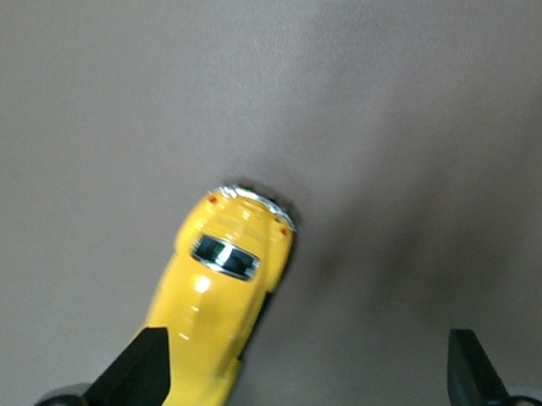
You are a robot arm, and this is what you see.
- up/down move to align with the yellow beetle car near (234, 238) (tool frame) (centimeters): up 3.0
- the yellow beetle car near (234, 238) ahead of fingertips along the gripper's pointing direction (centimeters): 2.3
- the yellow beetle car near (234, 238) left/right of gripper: left
